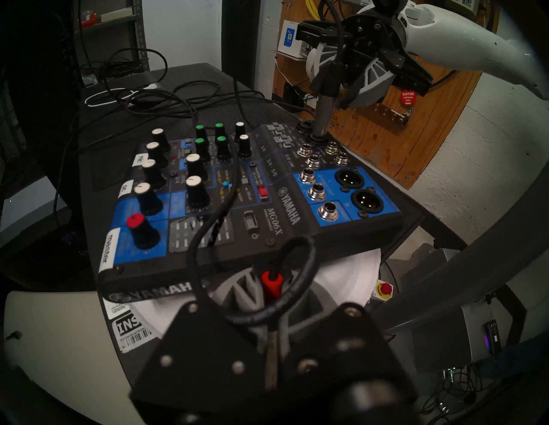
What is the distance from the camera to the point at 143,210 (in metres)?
0.121

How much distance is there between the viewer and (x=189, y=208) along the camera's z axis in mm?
130

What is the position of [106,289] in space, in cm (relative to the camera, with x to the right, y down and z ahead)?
(-8.4, 3.9, 9.2)

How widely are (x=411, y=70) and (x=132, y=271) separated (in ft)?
0.962

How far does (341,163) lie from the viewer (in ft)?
0.549

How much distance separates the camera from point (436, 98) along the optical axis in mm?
777

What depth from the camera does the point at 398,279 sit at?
0.788 m

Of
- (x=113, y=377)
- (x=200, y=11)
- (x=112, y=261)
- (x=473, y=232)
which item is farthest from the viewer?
(x=200, y=11)

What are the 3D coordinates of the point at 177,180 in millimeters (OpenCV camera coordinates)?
(-71, -22, 149)

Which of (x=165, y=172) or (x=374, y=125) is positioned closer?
(x=165, y=172)

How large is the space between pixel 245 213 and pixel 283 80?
160.2 cm

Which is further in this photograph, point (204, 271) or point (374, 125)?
point (374, 125)

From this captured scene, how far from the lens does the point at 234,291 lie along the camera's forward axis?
3.56 inches

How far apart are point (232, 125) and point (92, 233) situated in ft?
0.772

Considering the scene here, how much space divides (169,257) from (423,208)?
130.5 cm

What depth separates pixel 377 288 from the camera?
70.0 cm

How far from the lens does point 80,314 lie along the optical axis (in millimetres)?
278
